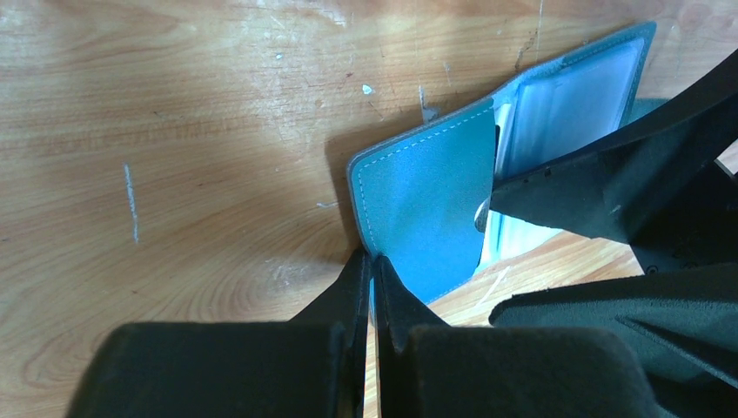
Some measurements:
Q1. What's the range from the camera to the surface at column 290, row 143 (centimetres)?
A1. 10.9 cm.

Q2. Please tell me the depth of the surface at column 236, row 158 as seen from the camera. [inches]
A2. 4.0 in.

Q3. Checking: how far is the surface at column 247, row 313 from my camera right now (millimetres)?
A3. 135 mm.

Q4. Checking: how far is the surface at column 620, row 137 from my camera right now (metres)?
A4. 0.148 m.

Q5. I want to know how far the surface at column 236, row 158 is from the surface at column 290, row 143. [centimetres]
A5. 1.6 cm.

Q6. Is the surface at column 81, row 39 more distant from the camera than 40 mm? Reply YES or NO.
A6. YES.

